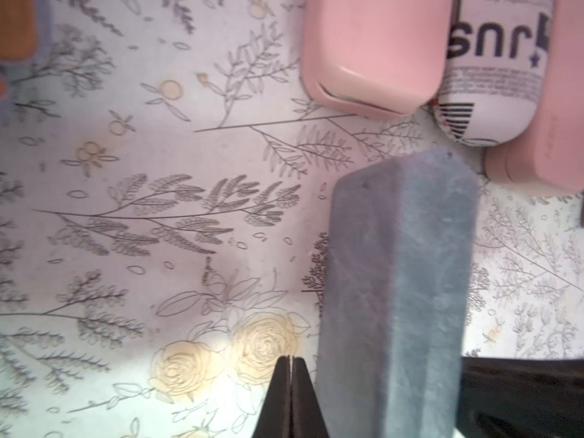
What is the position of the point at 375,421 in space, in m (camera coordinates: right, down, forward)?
(0.029, 0.067, 0.084)

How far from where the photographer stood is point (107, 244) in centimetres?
10.9

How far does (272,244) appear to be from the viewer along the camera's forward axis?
0.131 metres

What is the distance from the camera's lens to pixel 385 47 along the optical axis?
110 mm

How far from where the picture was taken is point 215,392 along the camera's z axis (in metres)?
0.126

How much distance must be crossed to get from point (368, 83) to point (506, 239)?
0.555ft

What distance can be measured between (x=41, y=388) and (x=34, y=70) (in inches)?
4.76

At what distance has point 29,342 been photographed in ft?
0.335

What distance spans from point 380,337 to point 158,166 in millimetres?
113

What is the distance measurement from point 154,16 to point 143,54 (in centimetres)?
1.6

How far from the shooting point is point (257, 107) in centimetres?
12.5

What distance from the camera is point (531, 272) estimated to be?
0.649ft

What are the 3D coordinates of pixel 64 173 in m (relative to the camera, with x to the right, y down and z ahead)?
(-0.093, -0.017, 0.103)

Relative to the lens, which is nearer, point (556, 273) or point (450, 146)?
point (450, 146)

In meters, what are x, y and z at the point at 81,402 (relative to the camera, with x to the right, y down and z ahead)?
(-0.093, 0.076, 0.108)

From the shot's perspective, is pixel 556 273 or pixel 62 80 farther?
pixel 556 273

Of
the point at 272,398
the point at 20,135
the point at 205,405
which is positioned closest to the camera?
the point at 272,398

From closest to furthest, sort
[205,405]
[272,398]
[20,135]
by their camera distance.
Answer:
[272,398]
[20,135]
[205,405]

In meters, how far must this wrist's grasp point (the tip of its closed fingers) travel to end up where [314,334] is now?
0.049

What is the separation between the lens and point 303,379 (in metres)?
0.078

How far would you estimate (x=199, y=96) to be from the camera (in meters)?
0.117

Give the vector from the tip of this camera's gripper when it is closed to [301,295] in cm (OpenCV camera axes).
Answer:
(0.3, -1.3, 4.3)

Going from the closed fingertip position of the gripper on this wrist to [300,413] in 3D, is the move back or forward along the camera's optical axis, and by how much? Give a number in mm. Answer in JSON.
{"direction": "back", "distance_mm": 29}

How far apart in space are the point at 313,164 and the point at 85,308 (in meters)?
0.123

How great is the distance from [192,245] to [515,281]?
243 millimetres

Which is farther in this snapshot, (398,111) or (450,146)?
(450,146)

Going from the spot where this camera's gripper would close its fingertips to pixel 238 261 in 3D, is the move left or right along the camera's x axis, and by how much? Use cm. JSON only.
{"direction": "left", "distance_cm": 3.0}
